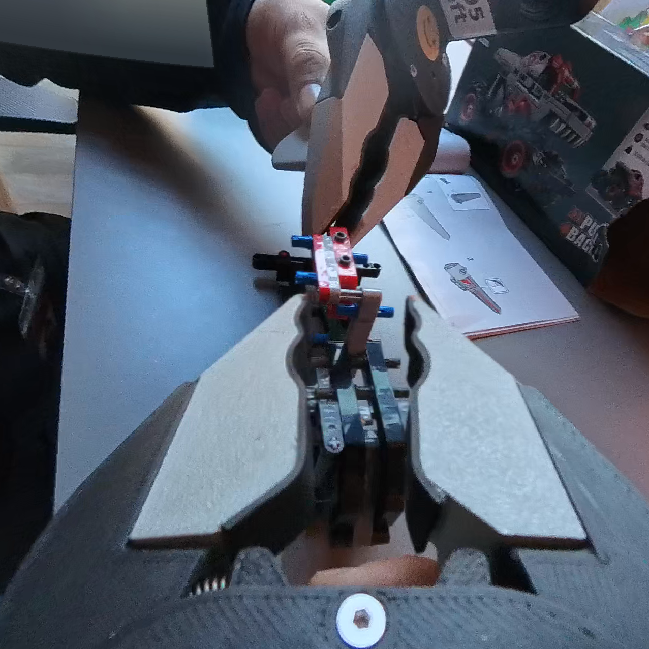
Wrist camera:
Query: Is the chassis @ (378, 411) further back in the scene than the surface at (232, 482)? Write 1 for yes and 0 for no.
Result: 1
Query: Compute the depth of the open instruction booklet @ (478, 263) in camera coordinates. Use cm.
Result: approximately 33.3 centimeters
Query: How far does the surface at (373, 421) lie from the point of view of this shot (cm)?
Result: approximately 16.0 centimeters
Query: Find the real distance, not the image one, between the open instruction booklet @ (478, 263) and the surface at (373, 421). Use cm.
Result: approximately 22.4 centimeters
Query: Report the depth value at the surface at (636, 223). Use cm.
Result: approximately 31.5 centimeters
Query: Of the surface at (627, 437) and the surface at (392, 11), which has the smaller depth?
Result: the surface at (392, 11)
